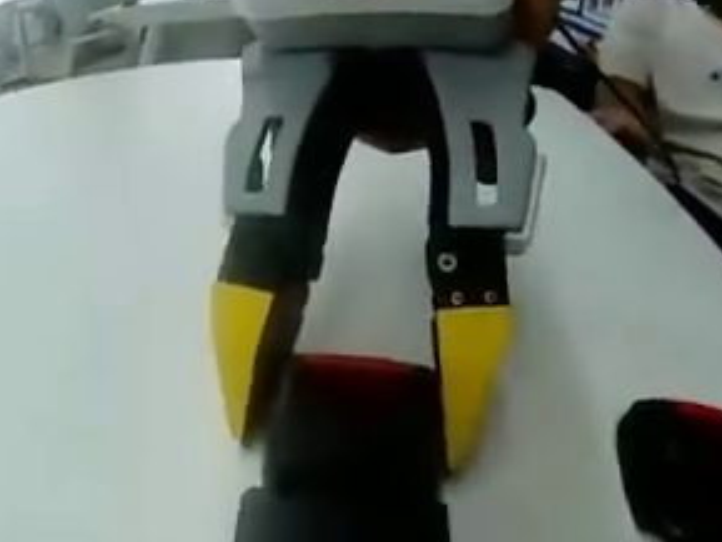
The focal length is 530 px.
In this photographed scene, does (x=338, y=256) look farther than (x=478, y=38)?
Yes

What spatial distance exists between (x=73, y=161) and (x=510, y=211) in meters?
0.33

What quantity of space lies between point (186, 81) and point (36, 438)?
473 mm

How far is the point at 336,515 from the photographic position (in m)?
0.11

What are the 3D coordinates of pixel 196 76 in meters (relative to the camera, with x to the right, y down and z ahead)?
(-0.176, -0.231, 0.553)

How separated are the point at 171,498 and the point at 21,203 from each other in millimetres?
258

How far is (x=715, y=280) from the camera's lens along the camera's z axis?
29.6 cm

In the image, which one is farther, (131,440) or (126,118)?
(126,118)

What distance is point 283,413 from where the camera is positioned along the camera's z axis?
14.3 cm

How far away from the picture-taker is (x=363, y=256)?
10.01 inches

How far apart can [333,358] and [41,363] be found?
0.398 ft

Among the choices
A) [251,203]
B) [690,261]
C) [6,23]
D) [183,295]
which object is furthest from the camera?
[6,23]

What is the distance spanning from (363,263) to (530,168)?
113mm

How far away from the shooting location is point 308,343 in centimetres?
20.1

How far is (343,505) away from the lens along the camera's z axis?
115mm

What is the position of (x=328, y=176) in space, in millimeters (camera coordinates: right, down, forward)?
(-11, -34, 186)

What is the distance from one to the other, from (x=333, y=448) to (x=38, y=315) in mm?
158

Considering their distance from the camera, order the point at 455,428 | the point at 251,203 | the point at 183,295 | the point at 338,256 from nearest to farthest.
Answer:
the point at 455,428 < the point at 251,203 < the point at 183,295 < the point at 338,256

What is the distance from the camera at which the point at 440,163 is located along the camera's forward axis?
168 millimetres

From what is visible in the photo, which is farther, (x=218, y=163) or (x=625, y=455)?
(x=218, y=163)

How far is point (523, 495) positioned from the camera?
0.500ft

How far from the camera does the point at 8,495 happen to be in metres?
0.13

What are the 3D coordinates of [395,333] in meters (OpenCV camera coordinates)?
(0.014, 0.025, 0.210)
